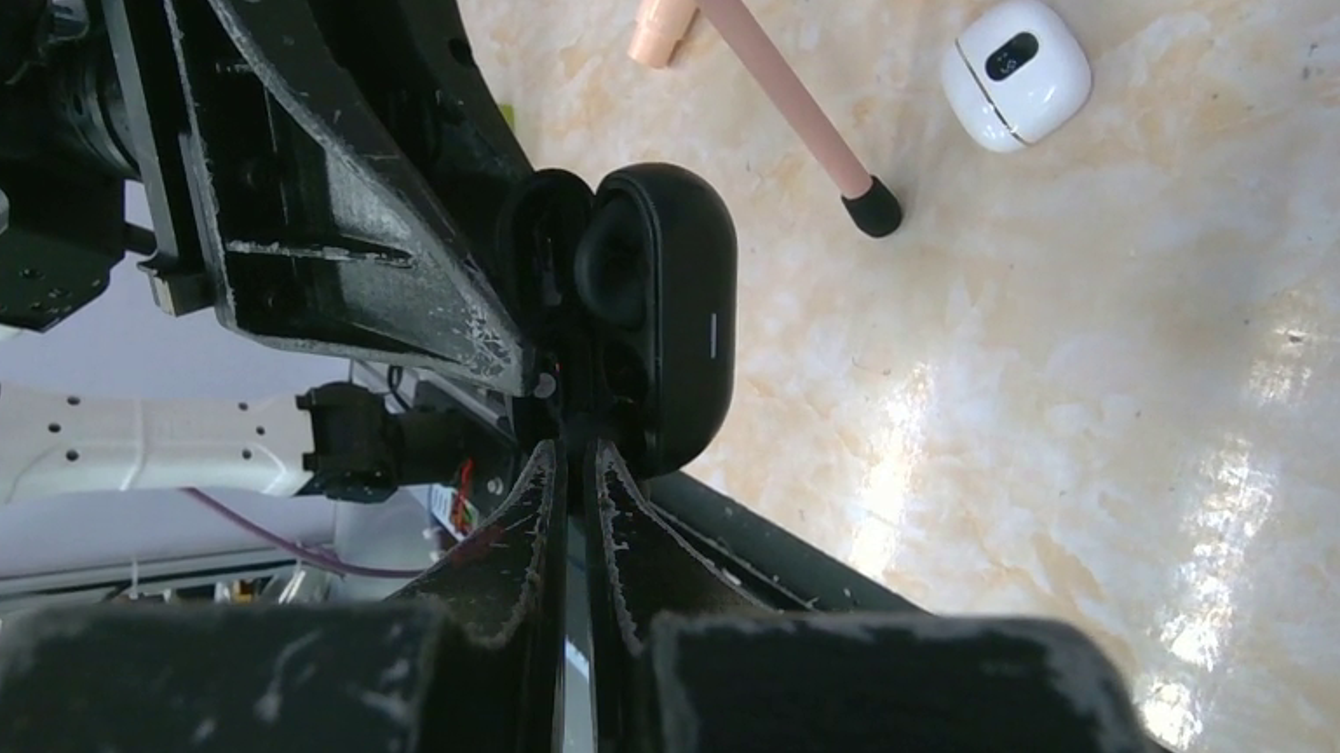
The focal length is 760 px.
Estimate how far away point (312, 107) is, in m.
0.151
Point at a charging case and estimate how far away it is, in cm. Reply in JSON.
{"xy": [1015, 67], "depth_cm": 27.4}
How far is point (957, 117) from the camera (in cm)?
29.6
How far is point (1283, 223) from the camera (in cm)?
23.1
